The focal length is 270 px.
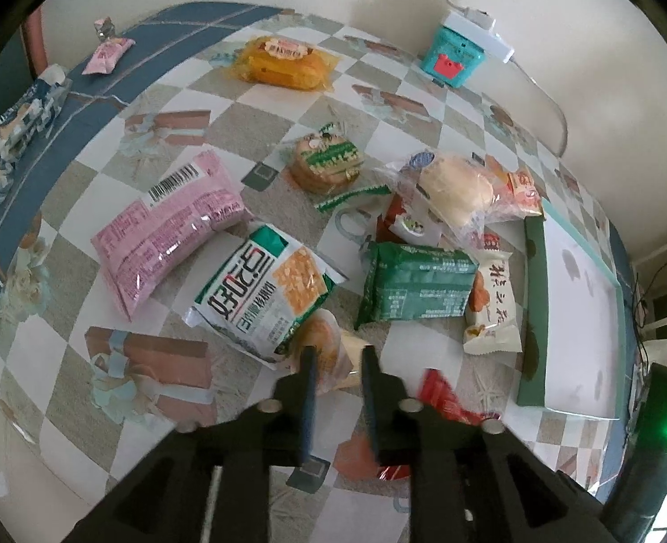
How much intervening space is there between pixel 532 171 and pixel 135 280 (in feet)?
1.578

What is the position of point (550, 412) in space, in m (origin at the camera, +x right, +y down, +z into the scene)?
(0.227, 0.144, 0.190)

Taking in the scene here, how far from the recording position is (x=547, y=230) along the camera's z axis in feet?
0.885

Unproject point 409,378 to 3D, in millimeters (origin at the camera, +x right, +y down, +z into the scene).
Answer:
(51, 71, 169)

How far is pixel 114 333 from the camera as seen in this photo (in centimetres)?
12.8

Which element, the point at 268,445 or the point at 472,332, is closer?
the point at 268,445

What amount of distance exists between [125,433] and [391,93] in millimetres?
403

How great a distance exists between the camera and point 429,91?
30.6 cm

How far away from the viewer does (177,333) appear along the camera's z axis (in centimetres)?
14.1

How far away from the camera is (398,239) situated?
18.2 cm

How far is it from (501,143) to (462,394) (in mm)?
343

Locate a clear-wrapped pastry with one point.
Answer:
[326,348]

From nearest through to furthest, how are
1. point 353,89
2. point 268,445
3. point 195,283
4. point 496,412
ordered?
point 268,445, point 195,283, point 496,412, point 353,89

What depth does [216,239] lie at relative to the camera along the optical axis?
0.546 ft

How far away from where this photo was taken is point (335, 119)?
9.13 inches

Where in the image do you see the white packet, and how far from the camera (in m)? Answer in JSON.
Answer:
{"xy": [493, 308], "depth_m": 0.184}

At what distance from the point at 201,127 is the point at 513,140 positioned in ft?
1.424

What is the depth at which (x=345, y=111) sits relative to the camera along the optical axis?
240mm

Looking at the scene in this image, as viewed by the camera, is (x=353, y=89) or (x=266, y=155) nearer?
(x=266, y=155)
